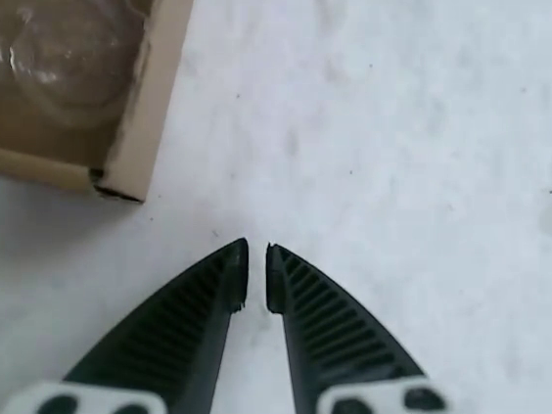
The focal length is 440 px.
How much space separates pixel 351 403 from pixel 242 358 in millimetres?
79

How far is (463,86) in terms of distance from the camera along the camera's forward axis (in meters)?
0.17

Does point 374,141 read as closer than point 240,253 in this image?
No

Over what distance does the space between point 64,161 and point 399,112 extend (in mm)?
119

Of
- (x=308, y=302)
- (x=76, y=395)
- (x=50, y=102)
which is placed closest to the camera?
(x=76, y=395)

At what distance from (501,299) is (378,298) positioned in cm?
4.6

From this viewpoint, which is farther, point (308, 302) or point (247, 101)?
point (247, 101)

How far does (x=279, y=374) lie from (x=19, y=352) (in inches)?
3.35

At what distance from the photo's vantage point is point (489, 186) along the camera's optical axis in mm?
164

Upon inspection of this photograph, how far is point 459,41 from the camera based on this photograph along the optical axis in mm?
167

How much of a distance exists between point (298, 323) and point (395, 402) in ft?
0.10

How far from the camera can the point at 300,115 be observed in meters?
0.16

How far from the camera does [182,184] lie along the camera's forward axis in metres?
0.15

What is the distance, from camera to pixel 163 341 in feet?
0.31

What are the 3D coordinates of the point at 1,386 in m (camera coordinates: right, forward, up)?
(-0.088, 0.142, -0.058)

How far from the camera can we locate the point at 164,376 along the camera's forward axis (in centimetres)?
8.6

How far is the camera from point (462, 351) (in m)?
0.16

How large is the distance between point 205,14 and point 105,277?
0.10 m

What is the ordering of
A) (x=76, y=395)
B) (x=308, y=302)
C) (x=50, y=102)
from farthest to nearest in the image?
1. (x=50, y=102)
2. (x=308, y=302)
3. (x=76, y=395)

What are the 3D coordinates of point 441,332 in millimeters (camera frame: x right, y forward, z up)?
(59, 158, -45)

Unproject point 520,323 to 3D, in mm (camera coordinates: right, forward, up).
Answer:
(89, 161, -42)

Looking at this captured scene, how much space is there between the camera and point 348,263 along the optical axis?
0.16m

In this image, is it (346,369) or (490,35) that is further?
(490,35)
